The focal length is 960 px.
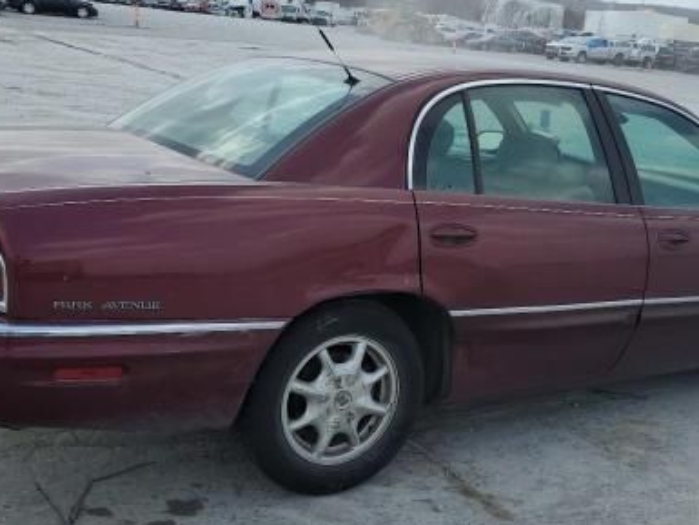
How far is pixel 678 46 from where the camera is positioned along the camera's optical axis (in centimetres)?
5374

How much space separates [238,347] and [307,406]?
0.42 meters

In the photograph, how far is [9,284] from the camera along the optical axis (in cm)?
276

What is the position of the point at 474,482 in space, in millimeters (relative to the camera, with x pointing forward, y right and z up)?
(3685, 485, -850)

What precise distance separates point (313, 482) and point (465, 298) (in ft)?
2.83

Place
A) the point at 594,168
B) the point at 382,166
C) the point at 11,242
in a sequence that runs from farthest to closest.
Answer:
the point at 594,168
the point at 382,166
the point at 11,242

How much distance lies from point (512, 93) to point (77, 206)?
1913 mm

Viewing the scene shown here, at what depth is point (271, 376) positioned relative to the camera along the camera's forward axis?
10.5 feet

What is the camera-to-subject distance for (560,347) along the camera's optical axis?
387 centimetres

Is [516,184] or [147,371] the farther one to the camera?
[516,184]

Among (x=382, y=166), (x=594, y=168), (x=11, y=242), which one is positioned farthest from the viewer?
(x=594, y=168)

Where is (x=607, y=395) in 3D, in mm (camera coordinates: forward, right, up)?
(4720, 1281, -658)

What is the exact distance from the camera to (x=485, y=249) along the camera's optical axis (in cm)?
356

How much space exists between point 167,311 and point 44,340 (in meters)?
0.36

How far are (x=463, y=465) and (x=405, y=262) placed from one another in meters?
0.97

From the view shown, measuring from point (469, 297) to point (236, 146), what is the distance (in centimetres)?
102

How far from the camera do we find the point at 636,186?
4133 millimetres

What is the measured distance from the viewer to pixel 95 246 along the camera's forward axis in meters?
2.82

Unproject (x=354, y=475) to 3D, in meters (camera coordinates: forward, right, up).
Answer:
(3.50, 0.02, -0.78)

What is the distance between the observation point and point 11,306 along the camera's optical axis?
2.78m

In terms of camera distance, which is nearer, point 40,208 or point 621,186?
point 40,208

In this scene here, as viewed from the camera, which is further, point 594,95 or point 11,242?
point 594,95

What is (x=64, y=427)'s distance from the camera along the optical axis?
9.64 feet
